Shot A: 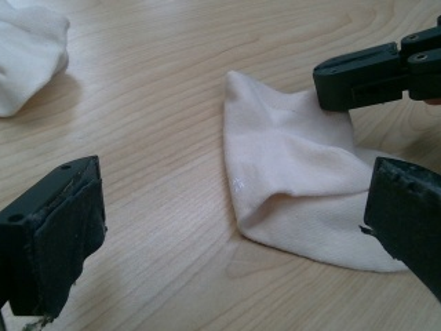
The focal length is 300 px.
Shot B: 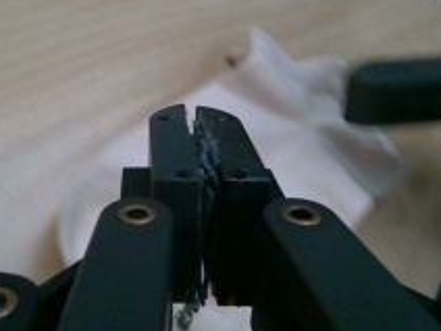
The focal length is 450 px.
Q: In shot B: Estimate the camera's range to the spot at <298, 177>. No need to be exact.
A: That's 20 centimetres.
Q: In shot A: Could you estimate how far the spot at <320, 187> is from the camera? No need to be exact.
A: That's 14 centimetres.
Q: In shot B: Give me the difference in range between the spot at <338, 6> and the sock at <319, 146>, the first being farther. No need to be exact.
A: 11 centimetres.
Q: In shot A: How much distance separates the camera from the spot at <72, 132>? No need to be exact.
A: I'd estimate 15 centimetres.
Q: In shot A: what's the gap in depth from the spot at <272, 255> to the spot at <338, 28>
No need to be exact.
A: Just about 16 centimetres.
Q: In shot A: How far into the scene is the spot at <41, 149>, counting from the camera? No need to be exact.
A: Approximately 14 centimetres.
